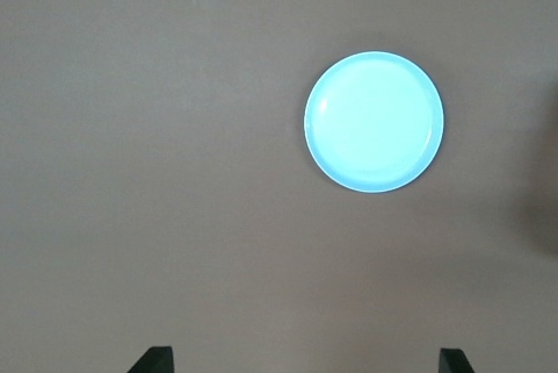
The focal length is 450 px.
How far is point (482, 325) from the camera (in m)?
0.66
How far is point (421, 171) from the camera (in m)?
0.61
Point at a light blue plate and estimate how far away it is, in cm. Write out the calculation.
Position in the image: (372, 112)
Edge pixels: (373, 51), (373, 192)
Apparent span = 192 - 51 = 141 px
Actual span ~ 18.6 cm
Depth = focal length * actual span / apparent span = 450 * 18.6 / 141 = 59.4 cm
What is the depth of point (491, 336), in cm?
66.2
